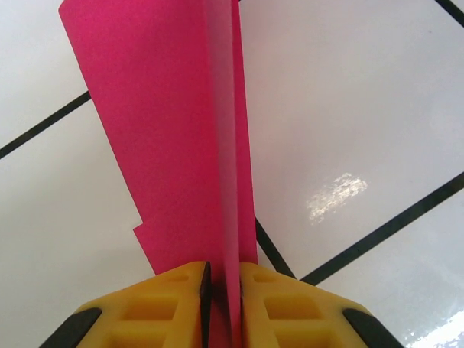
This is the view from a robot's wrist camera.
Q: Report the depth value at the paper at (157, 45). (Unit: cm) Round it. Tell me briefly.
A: Approximately 12 centimetres.
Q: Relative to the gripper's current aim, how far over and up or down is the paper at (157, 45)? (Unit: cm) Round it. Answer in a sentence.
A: Shift it 3 centimetres left and 6 centimetres up.
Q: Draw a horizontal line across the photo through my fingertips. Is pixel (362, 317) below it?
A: Yes.
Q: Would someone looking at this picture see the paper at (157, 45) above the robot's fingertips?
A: Yes.
